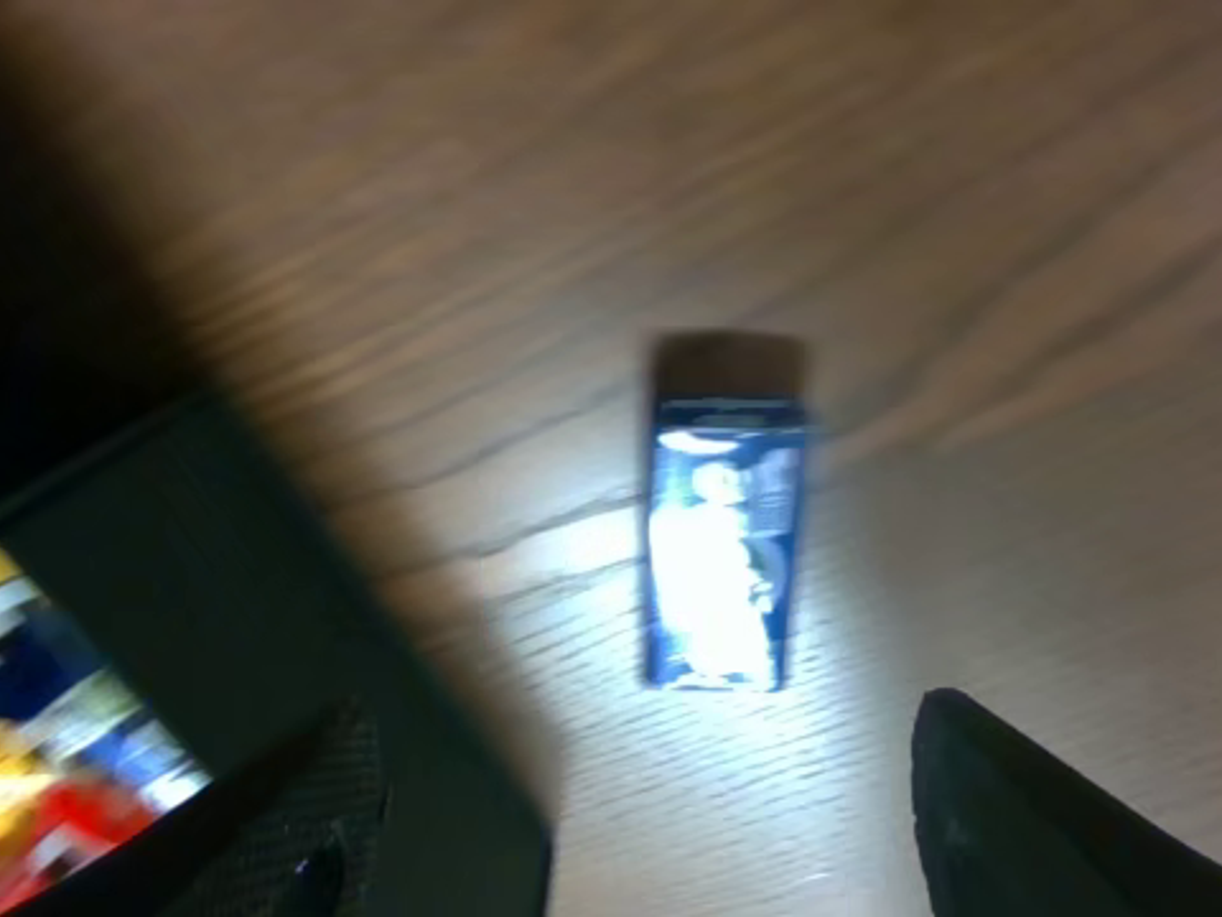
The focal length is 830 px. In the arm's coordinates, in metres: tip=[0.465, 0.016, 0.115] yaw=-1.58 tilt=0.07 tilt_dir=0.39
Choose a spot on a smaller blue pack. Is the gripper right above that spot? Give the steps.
Smaller blue pack: at (729, 441)
Spot straight below the gripper: (647, 445)
Error right in the image ~ 0.018 m
Error up in the image ~ 0.002 m
Image right, in the arm's axes = (cos(yaw), sin(yaw)) = (cos(-1.58), sin(-1.58)) = (-0.009, -1.000)
Image up, in the arm's axes = (-sin(yaw), cos(yaw)) = (1.000, -0.009)
Move = error right * image right + error up * image up = 0.018 * (-0.009, -1.000) + 0.002 * (1.000, -0.009) = (0.002, -0.018) m
Goal = tip + move = (0.465, 0.016) + (0.002, -0.018) = (0.467, -0.002) m
Length of the move = sqrt(0.002**2 + (-0.018)**2) = 0.018 m
Lined up (within 0.02 m)? 0.018 < 0.02, so yes
